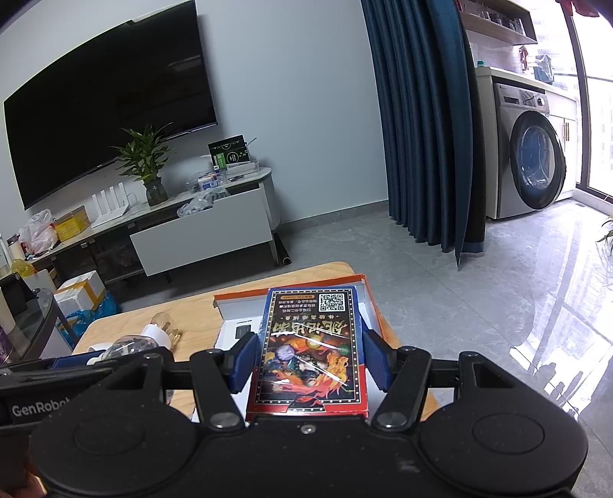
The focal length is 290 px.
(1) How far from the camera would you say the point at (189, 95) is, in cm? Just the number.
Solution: 115.8
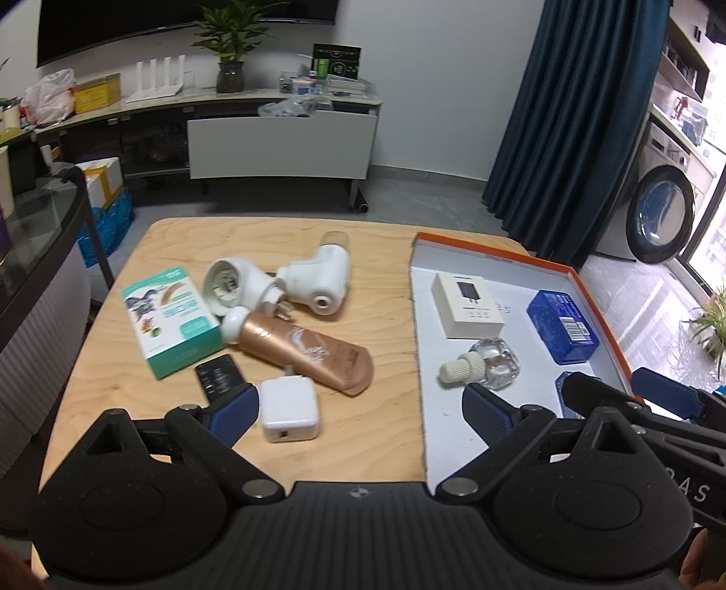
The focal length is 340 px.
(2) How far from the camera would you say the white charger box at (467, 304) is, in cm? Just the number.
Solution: 32.9
